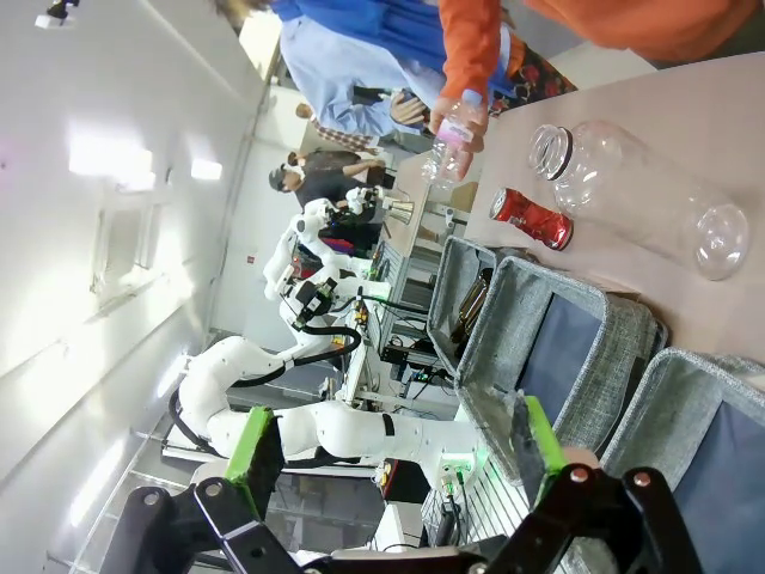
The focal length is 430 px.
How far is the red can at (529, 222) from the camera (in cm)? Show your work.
True span ≈ 5.1 cm
Edge pixels: (524, 234), (540, 204)
Span in pixels = sqrt((540 - 524)^2 + (234 - 204)^2) = 34 px
Depth = focal length * true span / span in pixels = 430 * 5.1 / 34 = 64.5 cm
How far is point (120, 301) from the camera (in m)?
2.98
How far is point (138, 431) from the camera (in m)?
3.48
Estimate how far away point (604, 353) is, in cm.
36.7
